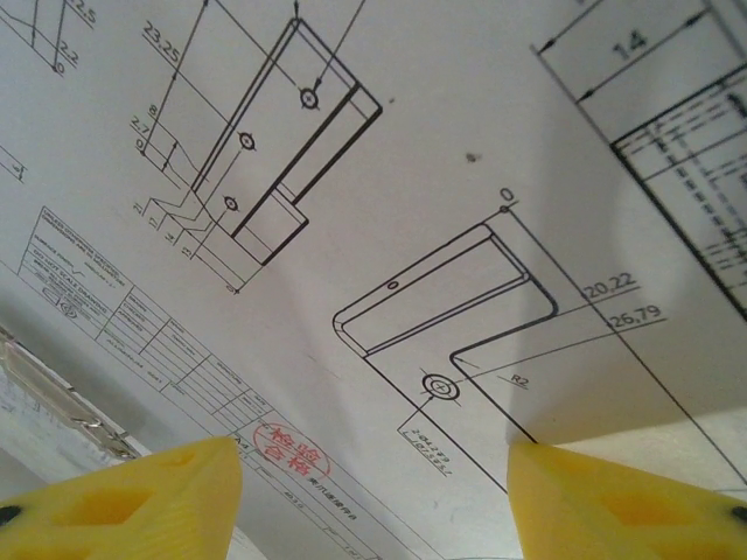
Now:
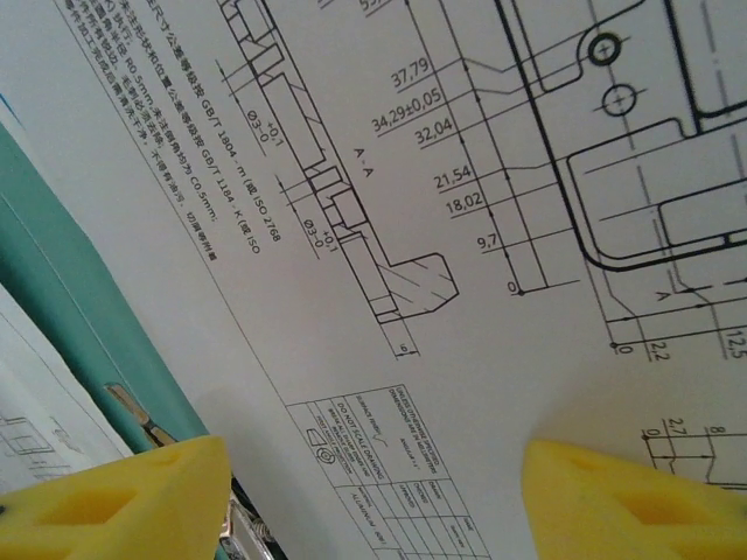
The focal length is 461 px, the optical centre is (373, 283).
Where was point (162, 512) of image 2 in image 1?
on the gripper
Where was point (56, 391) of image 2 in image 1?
out of view
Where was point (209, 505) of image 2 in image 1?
on the gripper
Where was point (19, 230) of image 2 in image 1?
out of view
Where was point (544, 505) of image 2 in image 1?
on the gripper
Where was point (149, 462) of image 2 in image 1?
on the gripper
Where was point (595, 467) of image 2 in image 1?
on the gripper
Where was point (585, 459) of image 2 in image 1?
on the gripper
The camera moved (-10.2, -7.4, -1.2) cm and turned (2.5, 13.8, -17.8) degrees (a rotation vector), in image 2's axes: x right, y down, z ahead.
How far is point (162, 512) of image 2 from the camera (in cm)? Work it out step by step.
Match in image 1: it moves with the camera, so can't triangulate
Depth by eye ≈ 6.7 cm
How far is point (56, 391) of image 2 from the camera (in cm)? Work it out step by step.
Match in image 1: out of view, so can't triangulate
Depth by eye ≈ 17.8 cm
